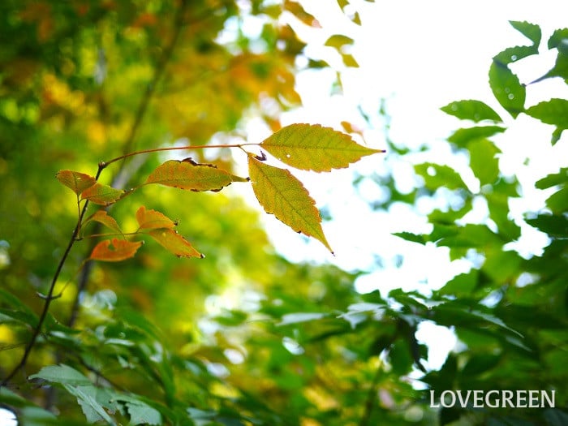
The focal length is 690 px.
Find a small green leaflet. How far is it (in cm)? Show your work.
Position in the image: (314, 147)
Endpoints: (262, 142), (382, 152)
Span in the image = √((382 − 262)² + (152 − 142)²) = 120 px
Physical span ≈ 7.2 cm
Depth = focal length × physical span ÷ span in the image = 690 × 7.2 ÷ 120 = 41.4 cm
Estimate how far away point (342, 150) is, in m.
0.411
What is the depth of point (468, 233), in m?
0.525
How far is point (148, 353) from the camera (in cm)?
54.6
